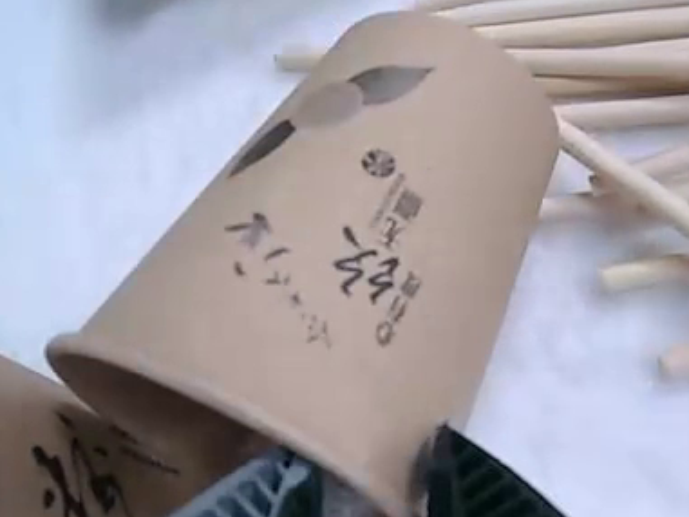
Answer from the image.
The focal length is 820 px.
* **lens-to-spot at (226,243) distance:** 12.8 centimeters
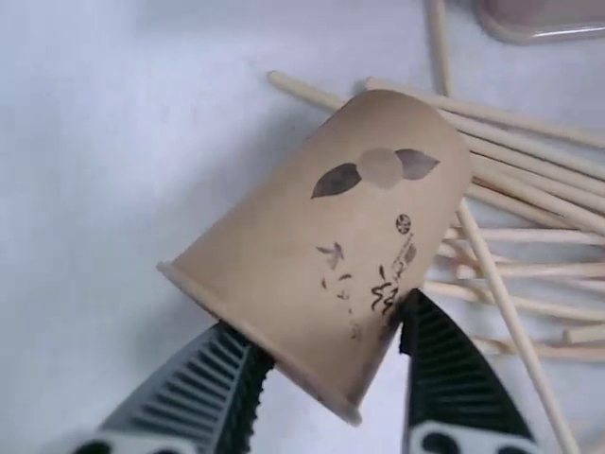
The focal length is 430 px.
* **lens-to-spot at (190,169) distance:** 17.2 centimeters
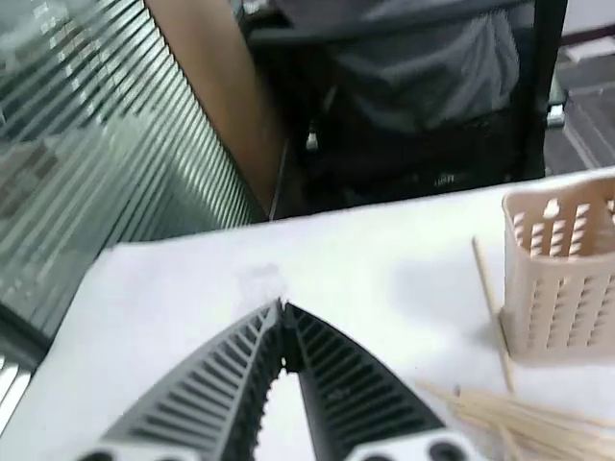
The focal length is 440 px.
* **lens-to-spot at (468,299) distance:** 43.4 centimeters
